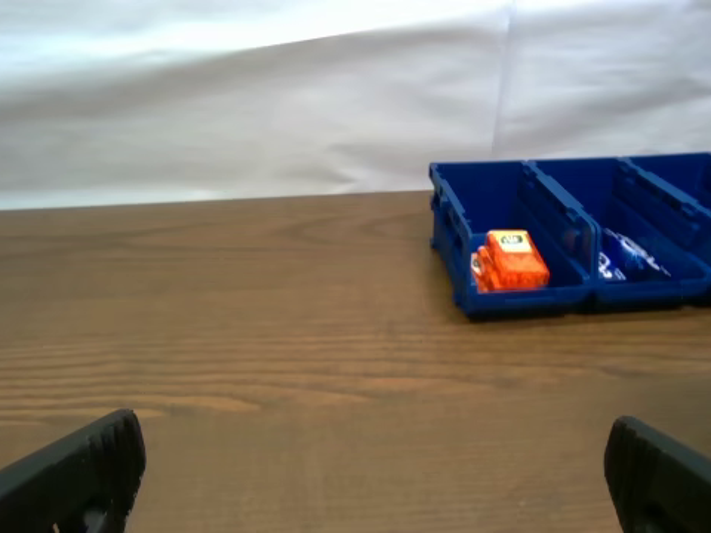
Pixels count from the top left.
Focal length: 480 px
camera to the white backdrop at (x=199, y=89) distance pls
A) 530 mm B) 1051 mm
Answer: A) 530 mm
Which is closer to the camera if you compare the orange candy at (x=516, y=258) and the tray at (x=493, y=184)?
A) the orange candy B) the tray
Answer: A) the orange candy
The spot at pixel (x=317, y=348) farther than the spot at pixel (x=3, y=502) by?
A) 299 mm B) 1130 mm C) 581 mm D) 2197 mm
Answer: A) 299 mm
